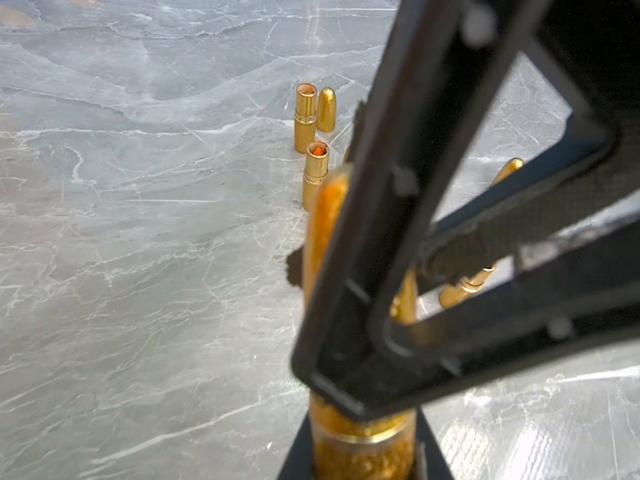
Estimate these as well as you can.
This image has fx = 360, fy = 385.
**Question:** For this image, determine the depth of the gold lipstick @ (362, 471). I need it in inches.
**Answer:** 2.5

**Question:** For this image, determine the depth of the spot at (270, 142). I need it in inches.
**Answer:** 13.4

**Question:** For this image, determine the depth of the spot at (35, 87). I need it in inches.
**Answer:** 13.9

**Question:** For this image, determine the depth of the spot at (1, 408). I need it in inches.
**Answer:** 8.7

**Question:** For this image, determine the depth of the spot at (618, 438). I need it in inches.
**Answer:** 8.9

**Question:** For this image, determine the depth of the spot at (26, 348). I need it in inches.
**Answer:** 9.3

